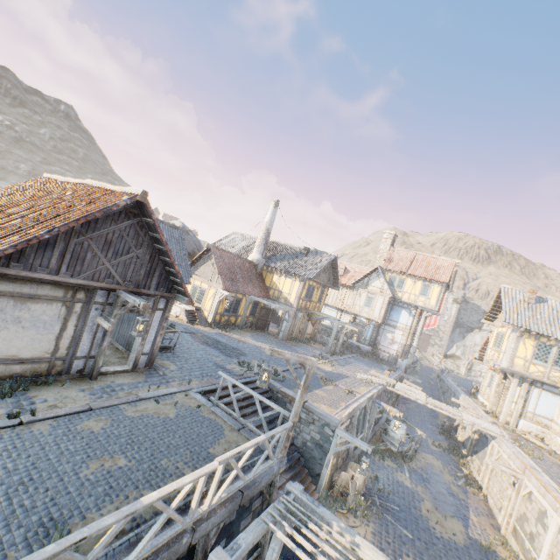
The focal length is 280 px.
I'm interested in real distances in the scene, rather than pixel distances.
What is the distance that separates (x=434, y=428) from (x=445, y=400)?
22.3 feet

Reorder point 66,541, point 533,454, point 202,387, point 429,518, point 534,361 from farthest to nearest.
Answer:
point 534,361, point 533,454, point 429,518, point 202,387, point 66,541

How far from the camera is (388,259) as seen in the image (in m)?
32.4

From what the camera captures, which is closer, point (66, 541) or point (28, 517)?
point (66, 541)

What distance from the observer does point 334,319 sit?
26.4m

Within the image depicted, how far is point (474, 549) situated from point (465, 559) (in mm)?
1087

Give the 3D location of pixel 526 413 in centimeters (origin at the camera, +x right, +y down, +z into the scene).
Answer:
(1704, 923, 1938)

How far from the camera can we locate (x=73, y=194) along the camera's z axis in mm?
8820

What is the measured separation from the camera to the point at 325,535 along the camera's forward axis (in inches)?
243

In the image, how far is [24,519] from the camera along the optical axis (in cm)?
441

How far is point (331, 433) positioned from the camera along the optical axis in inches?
468

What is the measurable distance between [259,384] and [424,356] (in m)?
52.1

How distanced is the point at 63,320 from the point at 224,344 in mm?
10288

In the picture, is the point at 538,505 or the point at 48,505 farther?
the point at 538,505

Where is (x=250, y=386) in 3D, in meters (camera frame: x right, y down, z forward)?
(-1.34, 4.87, 12.82)

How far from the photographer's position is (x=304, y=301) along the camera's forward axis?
25812 millimetres

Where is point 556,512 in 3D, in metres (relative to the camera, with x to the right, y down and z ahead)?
(10.63, 8.92, 10.75)

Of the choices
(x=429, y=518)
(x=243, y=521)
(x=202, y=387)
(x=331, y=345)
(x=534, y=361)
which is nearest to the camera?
(x=243, y=521)

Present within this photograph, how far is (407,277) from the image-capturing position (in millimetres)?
30562

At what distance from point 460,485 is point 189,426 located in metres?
17.6

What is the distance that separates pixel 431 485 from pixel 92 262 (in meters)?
19.7

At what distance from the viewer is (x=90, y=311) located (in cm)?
849

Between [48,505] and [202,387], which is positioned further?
[202,387]
